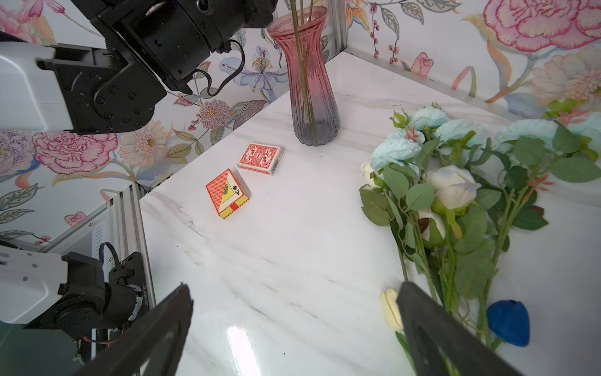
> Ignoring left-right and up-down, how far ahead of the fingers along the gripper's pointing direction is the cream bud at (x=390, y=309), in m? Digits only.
0.108
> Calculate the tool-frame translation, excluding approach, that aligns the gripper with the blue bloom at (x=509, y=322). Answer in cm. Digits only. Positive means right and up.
23.3, -14.3
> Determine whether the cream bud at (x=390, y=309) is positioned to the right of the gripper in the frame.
yes
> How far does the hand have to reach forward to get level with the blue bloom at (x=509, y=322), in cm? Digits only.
7.9
